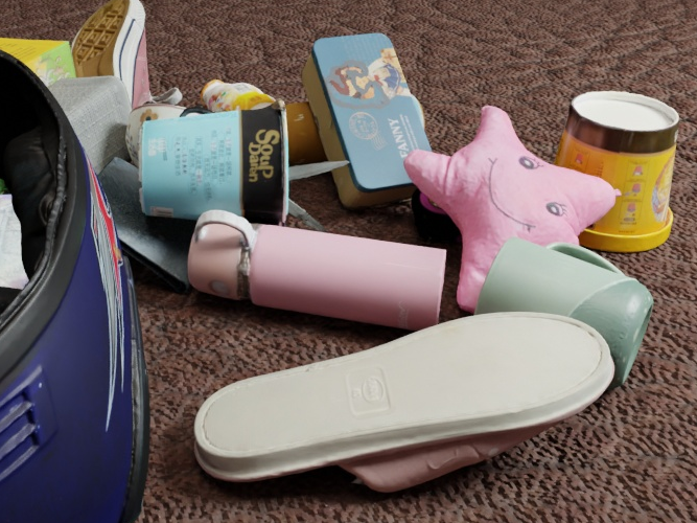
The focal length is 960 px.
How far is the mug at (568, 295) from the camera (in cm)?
70.0
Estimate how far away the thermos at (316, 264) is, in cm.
74.7
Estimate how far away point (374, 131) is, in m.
0.900
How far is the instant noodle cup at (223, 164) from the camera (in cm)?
79.8
